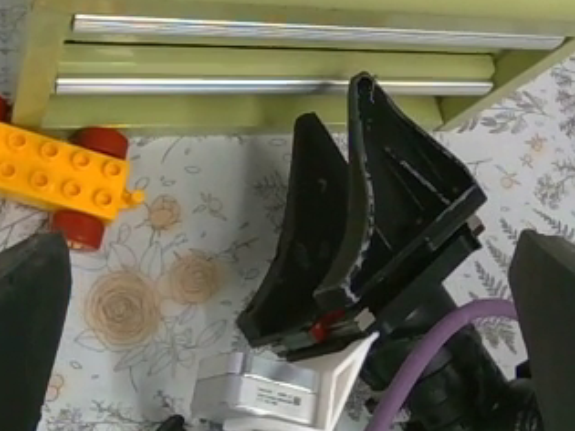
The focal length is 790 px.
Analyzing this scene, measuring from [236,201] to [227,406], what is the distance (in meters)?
0.159

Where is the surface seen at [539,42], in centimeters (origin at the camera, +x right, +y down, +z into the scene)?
(12.6, -8.7, 38.5)

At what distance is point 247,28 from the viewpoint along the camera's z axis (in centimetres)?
32.3

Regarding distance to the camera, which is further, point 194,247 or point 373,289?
point 194,247

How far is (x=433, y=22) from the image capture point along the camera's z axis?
333mm

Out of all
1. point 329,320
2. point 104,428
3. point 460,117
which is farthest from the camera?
point 460,117

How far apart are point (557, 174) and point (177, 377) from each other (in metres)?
0.297

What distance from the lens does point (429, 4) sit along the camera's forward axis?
313mm

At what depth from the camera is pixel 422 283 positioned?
0.344m

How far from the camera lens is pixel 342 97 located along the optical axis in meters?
0.459

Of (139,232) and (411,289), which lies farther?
(139,232)

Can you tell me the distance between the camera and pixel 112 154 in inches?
16.10

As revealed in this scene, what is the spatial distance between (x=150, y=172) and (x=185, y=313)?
0.079 m

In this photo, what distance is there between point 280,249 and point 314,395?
9.0 centimetres

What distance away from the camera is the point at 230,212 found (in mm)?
447

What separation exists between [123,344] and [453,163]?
0.190 metres

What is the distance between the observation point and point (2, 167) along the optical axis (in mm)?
378

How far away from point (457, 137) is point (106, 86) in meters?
0.251

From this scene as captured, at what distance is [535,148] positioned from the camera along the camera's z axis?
0.540 meters

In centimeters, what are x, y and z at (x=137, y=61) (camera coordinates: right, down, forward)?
(-6.9, -7.1, 35.9)

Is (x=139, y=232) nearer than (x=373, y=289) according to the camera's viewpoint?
No

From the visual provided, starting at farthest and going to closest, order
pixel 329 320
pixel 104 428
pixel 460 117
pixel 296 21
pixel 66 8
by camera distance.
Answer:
pixel 460 117 > pixel 104 428 > pixel 329 320 > pixel 296 21 > pixel 66 8

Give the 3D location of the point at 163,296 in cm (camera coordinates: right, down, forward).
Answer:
(-6.6, 4.2, 42.3)
